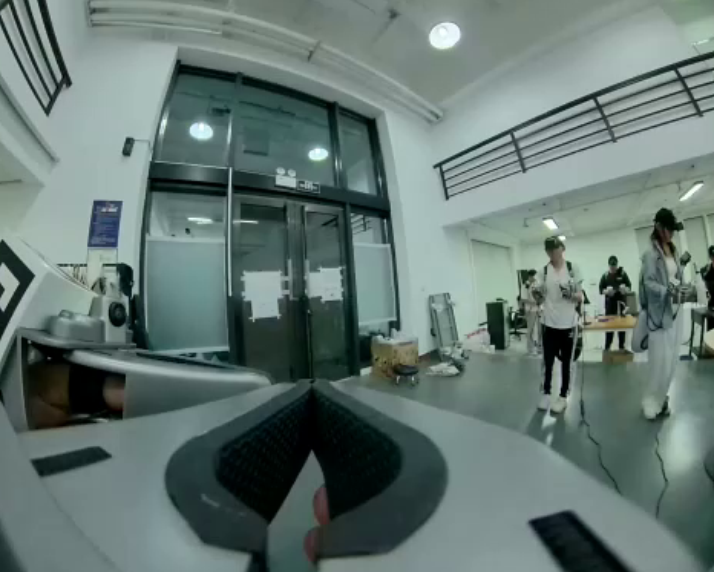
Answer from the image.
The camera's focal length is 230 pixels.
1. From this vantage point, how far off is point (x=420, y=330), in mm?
3778 mm
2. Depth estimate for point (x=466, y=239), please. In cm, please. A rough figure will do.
501 cm
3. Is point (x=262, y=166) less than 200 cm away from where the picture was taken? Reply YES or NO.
NO
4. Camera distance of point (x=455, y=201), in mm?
4224 mm
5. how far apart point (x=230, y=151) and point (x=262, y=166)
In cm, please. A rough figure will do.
47 cm
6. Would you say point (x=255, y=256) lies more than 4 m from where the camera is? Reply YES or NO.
NO
